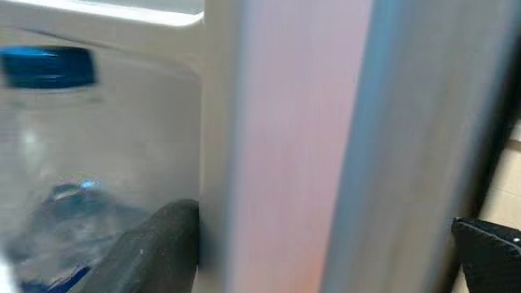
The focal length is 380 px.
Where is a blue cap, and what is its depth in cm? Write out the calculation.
Position in the image: (47, 66)
Edges: (46, 46), (46, 89)
Span in pixels = 89 - 46 = 43 px
True span ~ 1.3 cm
Distance from the camera = focal length * true span / span in pixels = 380 * 1.3 / 43 = 11.5 cm
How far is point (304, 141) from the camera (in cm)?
10.3
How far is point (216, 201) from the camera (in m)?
0.088
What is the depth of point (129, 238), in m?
0.075
